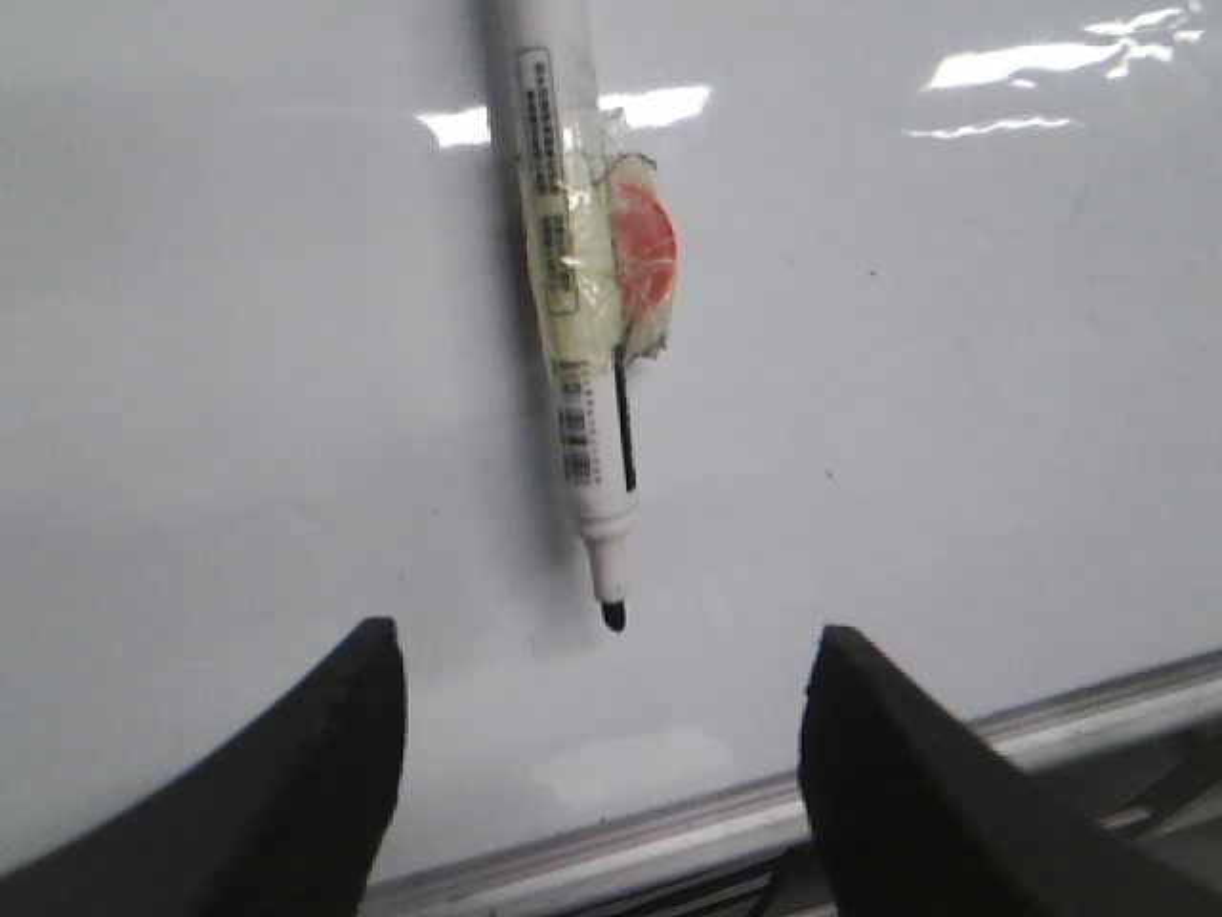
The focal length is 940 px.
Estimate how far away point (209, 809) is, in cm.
7.2
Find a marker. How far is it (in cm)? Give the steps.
Location: (545, 33)
Opposite edges: (538, 317), (621, 307)
Size in pixels = sqrt((621 - 538)**2 + (317 - 307)**2) = 84 px
Real size ~ 1.5 cm
Distance = focal length * real size / size in pixels = 940 * 1.5 / 84 = 16.8 cm
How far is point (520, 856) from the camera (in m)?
0.22
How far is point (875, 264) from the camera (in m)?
0.21
